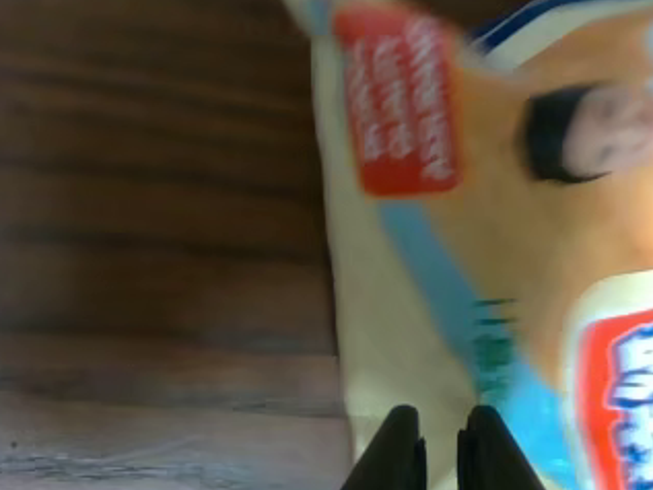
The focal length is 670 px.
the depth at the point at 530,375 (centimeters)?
11.4 centimeters
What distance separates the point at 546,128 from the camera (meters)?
0.113 meters
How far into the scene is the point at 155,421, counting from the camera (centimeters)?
12.5 centimeters
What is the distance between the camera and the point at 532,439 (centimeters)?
11.5 centimeters
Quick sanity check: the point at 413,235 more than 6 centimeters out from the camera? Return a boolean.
true
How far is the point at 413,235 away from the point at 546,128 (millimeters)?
30 millimeters
